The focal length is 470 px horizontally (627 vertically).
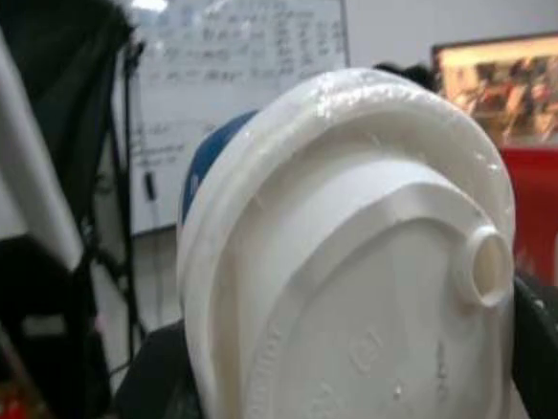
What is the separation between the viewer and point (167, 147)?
8.047ft

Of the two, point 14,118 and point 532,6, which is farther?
point 532,6

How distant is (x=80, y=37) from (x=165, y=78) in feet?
4.631

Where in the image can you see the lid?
(353, 341)

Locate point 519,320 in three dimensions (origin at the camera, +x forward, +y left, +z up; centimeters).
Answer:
(11.0, -6.1, -2.1)

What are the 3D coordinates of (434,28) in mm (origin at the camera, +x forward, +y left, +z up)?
(3563, -1196, 1034)

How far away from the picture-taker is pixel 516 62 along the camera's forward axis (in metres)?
1.394

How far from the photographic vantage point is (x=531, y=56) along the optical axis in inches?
54.65

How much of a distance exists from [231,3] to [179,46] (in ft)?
1.173

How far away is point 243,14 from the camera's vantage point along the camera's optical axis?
266.3 cm

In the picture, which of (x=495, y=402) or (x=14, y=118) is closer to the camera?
(x=495, y=402)

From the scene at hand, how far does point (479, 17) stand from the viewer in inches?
151.48

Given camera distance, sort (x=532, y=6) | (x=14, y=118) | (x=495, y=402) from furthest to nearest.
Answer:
1. (x=532, y=6)
2. (x=14, y=118)
3. (x=495, y=402)

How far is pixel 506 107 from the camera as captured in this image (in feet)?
4.598

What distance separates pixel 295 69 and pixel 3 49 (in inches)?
80.78

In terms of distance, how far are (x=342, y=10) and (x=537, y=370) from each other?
3110 mm

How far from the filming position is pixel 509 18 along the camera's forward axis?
405.9 cm

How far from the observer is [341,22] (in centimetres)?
302.7
